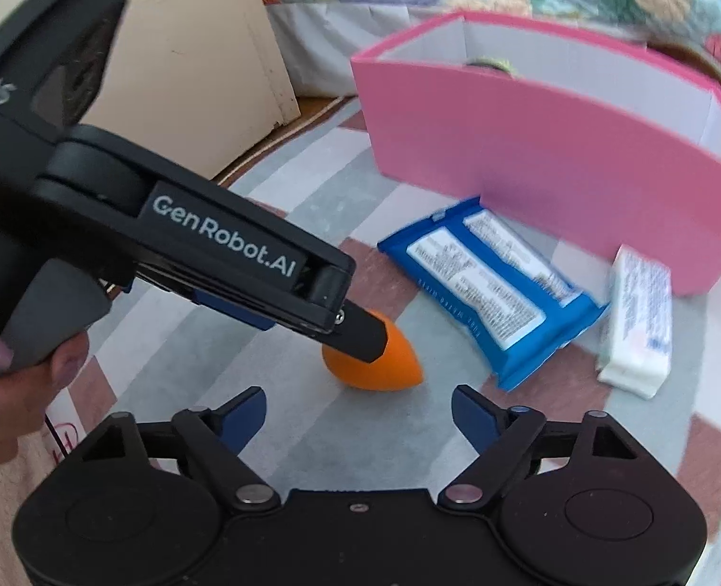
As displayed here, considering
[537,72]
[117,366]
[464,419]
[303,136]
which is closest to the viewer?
[464,419]

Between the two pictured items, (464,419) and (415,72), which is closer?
(464,419)

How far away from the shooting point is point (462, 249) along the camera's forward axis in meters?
0.218

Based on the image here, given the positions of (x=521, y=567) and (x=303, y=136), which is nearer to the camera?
(x=521, y=567)

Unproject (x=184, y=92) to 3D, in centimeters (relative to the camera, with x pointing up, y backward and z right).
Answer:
(21.2, -29.3, -18.2)

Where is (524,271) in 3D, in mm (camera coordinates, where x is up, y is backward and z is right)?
(14, -199, 100)

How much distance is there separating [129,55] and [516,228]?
0.375 metres

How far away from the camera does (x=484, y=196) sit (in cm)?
23.4

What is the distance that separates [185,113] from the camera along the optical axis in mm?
307

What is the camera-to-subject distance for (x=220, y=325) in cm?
25.1

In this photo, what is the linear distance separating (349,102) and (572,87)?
27.7 centimetres

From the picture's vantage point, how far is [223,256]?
8.4cm

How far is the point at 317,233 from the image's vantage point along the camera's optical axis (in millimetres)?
283

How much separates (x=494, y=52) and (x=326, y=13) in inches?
8.38

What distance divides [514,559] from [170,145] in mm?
404

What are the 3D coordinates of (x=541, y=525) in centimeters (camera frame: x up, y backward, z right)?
(-3.7, -4.2, 2.9)

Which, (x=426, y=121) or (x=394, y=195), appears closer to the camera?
(x=426, y=121)

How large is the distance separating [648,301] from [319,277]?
19.8 centimetres

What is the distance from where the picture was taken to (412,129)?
0.744 feet

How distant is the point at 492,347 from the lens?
0.176m

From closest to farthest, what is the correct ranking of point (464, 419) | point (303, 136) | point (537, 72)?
point (464, 419)
point (537, 72)
point (303, 136)

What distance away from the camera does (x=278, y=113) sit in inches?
15.71

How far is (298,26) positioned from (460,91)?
0.337 meters
